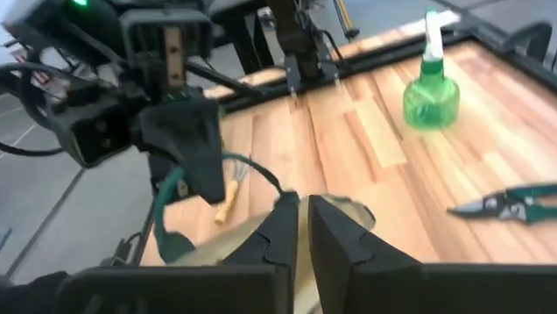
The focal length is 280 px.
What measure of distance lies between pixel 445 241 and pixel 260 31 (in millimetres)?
1217

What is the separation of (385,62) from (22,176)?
3636mm

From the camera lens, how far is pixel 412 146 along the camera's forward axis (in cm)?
47.3

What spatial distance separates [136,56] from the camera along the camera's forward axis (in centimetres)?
17.5

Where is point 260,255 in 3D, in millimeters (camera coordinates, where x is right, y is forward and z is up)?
(-4, 62, -22)

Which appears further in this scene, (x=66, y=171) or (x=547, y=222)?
(x=66, y=171)

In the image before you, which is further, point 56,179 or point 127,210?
point 56,179

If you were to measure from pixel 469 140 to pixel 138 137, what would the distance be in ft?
1.53

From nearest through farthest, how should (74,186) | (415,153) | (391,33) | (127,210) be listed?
(415,153) → (391,33) → (127,210) → (74,186)

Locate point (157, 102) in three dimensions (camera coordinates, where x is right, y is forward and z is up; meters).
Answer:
(-0.089, 0.208, 0.040)

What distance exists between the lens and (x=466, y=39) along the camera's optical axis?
0.64m

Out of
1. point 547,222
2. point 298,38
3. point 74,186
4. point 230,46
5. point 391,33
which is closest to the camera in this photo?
point 547,222

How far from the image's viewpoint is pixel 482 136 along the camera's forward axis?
0.44m

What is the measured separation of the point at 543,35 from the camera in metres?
0.54

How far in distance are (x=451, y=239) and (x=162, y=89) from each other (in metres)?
0.36

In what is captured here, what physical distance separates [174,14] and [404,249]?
0.35m

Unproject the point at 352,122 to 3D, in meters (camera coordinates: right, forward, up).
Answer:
(0.147, 0.565, 0.068)

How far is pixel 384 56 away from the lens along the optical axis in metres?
0.68

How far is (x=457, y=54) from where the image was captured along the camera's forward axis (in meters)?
0.61

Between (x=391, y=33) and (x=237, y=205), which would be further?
(x=391, y=33)

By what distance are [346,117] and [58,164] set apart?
3.23 m

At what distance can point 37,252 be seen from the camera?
6.287 ft

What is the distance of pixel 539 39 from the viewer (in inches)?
21.27
